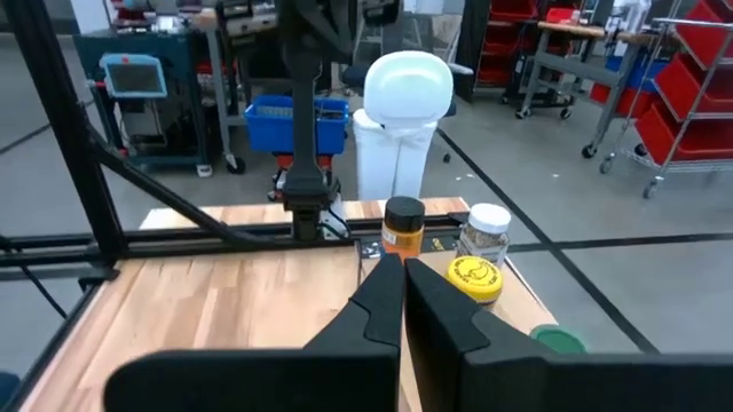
Q1. To slide the jar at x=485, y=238 away from the centre of the photo, which side of it should I push, left or right?
A1. Left.

Q2. Were the two exactly the same model, which would appear tinier in this gripper's view, the green lid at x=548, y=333 or the jar?
A2. The jar.

Q3. In pixel coordinates with the origin at the top-left and y increasing downward, which has the larger y value: the green lid or the jar?
A3. The green lid.

Q4. Taking leftward in the camera view as positive, is the sideways position of the jar minus that of the gripper positive or negative?
A4. Negative.

Q5. If the green lid were pushed a little toward the left edge of the frame, would it get farther from the centre?
A5. No.

